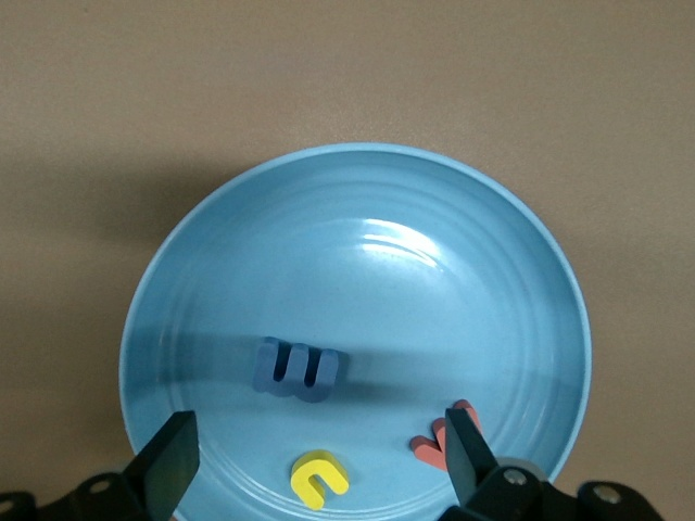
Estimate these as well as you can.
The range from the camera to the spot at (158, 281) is 16.5 cm.
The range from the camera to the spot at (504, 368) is 20.1 cm.
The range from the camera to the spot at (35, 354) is 18.7 cm.
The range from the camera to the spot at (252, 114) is 18.0 cm.
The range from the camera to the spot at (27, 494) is 10.0 cm.
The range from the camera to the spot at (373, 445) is 20.4 cm.
